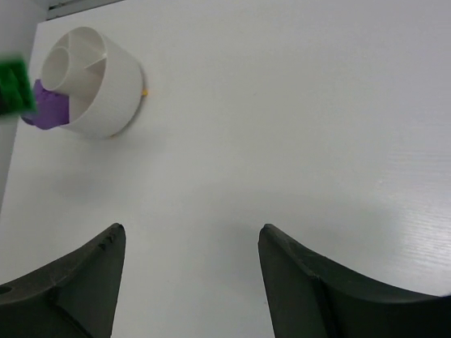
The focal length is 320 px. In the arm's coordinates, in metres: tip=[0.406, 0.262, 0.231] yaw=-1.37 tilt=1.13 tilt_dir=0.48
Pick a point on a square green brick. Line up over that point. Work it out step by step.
Square green brick: pixel (3, 77)
Going straight down, the gripper lands at: (305, 240)
Offset right in the picture ≈ -0.152 m
Offset up in the picture ≈ 0.119 m
Picture right, in the arm's axes = (cos(yaw), sin(yaw)) = (cos(-1.37), sin(-1.37)) = (0.199, -0.980)
Picture up, in the arm's axes = (-sin(yaw), cos(yaw)) = (0.980, 0.199)
Move = offset right · picture right + offset up · picture up = -0.152 · (0.199, -0.980) + 0.119 · (0.980, 0.199) = (0.086, 0.173) m
Target = tip + move = (0.406, 0.262) + (0.086, 0.173) = (0.492, 0.435) m
Length of the move = √(0.086² + 0.173²) = 0.193 m
Lined up before the move (within 0.02 m)? 0.193 ≥ 0.02, so no
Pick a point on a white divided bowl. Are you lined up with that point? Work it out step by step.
White divided bowl: pixel (87, 67)
Going straight down, the gripper lands at: (305, 240)
Offset right in the picture ≈ -0.243 m
Offset up in the picture ≈ 0.235 m
Picture right, in the arm's axes = (cos(yaw), sin(yaw)) = (cos(-1.37), sin(-1.37)) = (0.199, -0.980)
Picture up, in the arm's axes = (-sin(yaw), cos(yaw)) = (0.980, 0.199)
Move = offset right · picture right + offset up · picture up = -0.243 · (0.199, -0.980) + 0.235 · (0.980, 0.199) = (0.182, 0.285) m
Target = tip + move = (0.406, 0.262) + (0.182, 0.285) = (0.588, 0.547) m
Length of the move = √(0.182² + 0.285²) = 0.338 m
Lined up (within 0.02 m)? 0.338 ≥ 0.02, so no
